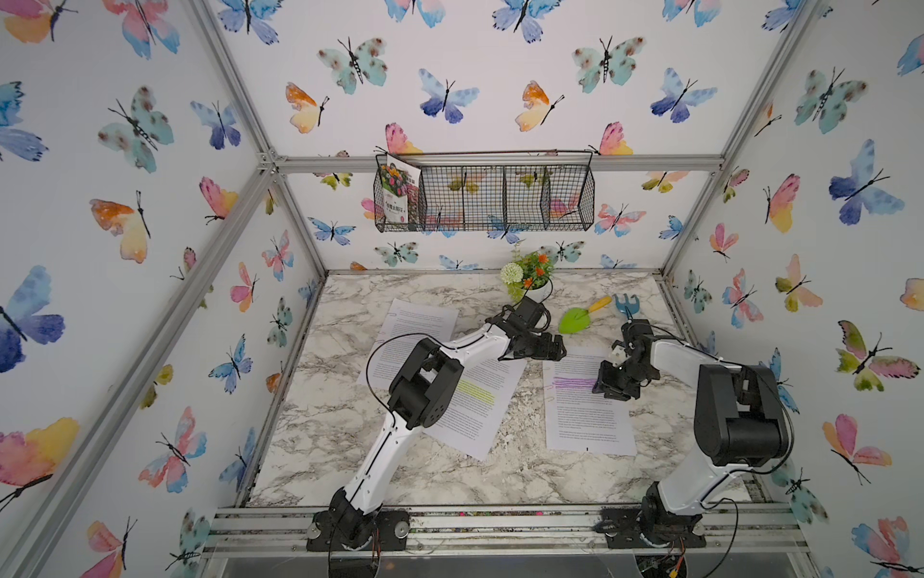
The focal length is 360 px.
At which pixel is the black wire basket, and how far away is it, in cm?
(527, 190), 100.8 cm
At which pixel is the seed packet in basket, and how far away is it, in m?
(398, 179), 0.896 m
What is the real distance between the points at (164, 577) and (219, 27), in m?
1.06
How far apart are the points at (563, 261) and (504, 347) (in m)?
0.61
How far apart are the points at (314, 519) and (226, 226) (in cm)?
65.0
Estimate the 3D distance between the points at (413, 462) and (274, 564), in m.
0.32
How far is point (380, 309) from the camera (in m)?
1.14
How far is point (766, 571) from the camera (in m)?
0.72
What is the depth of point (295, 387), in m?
0.98
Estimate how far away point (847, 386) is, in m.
0.65
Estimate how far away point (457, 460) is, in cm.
84.9
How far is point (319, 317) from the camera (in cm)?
112.1
